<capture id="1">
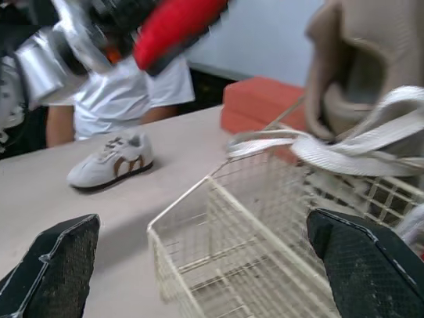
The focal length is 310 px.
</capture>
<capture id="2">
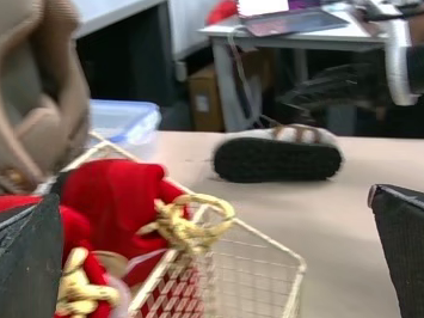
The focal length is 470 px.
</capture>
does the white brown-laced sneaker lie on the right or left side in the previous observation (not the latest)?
left

